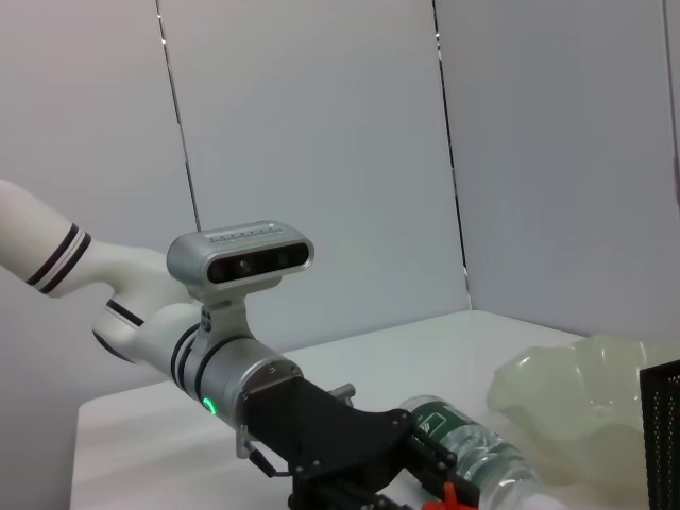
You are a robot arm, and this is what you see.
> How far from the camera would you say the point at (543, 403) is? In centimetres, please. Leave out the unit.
55.4
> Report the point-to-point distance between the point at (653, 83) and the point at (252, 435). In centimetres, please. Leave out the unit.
52.1
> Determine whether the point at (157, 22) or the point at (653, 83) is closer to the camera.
point at (653, 83)
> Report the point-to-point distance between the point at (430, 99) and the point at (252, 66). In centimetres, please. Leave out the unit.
28.0
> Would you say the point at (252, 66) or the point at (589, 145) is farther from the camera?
point at (252, 66)
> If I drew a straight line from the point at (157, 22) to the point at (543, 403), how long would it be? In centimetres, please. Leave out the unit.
67.5
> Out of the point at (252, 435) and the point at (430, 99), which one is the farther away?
point at (430, 99)
